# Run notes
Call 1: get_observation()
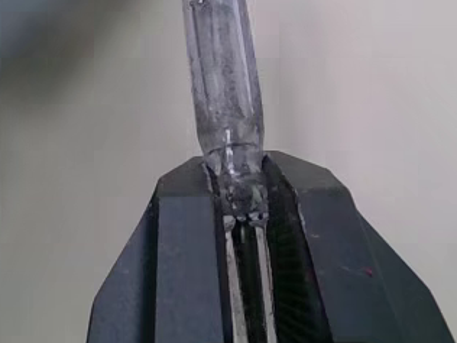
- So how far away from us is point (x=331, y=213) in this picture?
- 8 cm
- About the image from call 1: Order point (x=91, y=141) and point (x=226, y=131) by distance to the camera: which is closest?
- point (x=226, y=131)
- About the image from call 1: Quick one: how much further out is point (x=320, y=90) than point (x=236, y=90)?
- 4 cm
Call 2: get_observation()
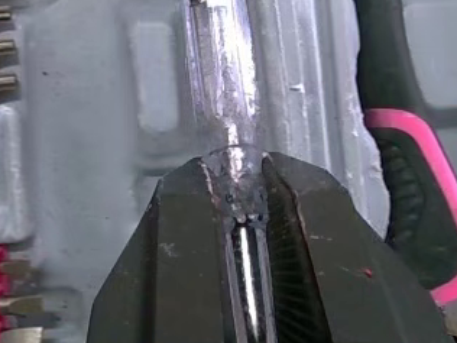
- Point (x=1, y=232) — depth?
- 12 cm
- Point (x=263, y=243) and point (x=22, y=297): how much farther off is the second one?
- 3 cm
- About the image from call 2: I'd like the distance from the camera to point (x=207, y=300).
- 6 cm
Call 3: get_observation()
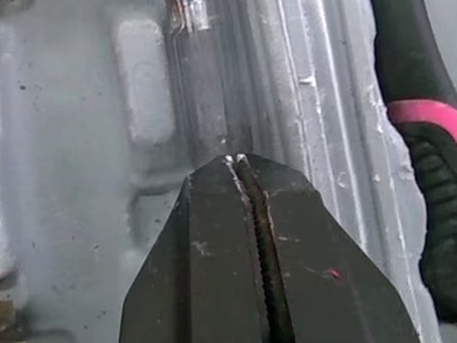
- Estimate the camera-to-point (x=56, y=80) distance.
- 11 cm
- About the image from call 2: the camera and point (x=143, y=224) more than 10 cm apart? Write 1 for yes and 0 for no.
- 0
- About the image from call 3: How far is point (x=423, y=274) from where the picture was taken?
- 11 cm
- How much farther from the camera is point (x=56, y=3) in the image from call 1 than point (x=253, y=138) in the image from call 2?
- 4 cm
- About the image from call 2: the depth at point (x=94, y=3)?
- 13 cm
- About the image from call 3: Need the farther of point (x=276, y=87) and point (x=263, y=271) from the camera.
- point (x=276, y=87)
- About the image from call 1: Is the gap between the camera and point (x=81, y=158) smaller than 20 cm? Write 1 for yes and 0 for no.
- 1
